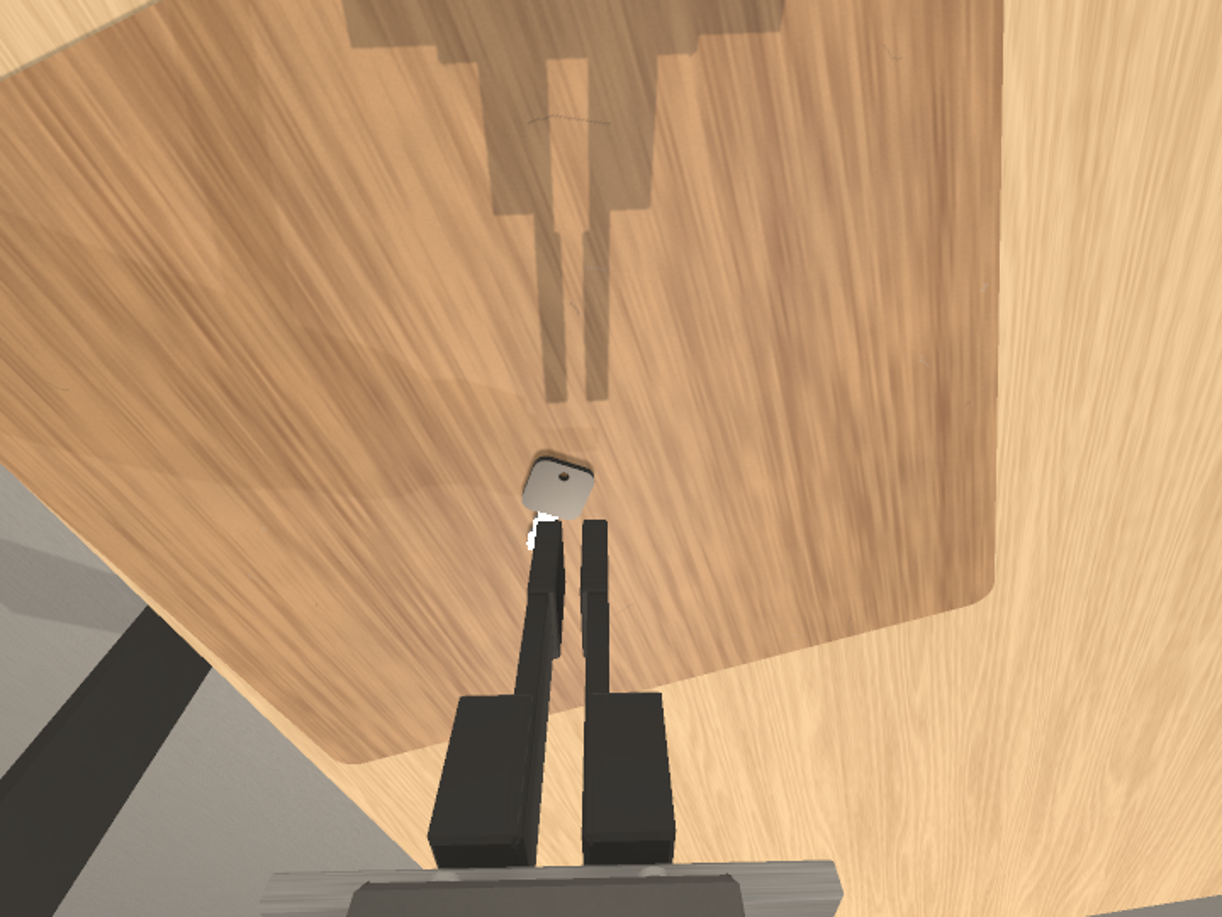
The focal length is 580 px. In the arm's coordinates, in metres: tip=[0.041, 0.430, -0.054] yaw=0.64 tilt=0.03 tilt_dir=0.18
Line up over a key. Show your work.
Key: pixel (555, 491)
Where the gripper would land: (574, 477)
Error right in the image ≈ -0.008 m
Error up in the image ≈ -0.005 m
Image right, in the arm's axes = (cos(yaw), sin(yaw)) = (cos(0.64), sin(0.64)) = (0.802, 0.597)
Image up, in the arm's axes = (-sin(yaw), cos(yaw)) = (-0.597, 0.802)
Move = error right × image right + error up × image up = -0.008 × (0.802, 0.597) + (-0.005) × (-0.597, 0.802) = (-0.003, -0.009) m
Goal = tip + move = (0.041, 0.430) + (-0.003, -0.009) = (0.038, 0.421) m
Length of the move = √((-0.003)² + (-0.009)²) = 0.009 m
Lined up already (within 0.02 m)? 0.009 < 0.02, so yes
